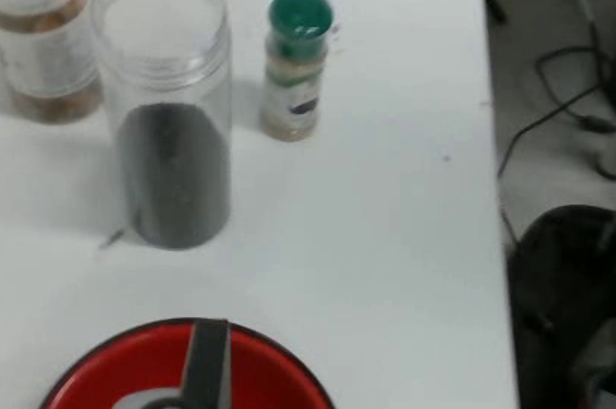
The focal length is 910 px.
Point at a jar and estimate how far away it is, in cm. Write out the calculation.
Location: (161, 30)
Edge pixels: (107, 111), (230, 95)
Apparent size = √((230 − 107)² + (111 − 95)²) = 124 px
True size ≈ 6.1 cm
Distance = focal length × true size ÷ apparent size = 910 × 6.1 ÷ 124 = 44.8 cm
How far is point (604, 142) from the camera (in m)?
1.272
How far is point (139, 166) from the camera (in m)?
0.477
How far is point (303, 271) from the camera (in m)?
0.552
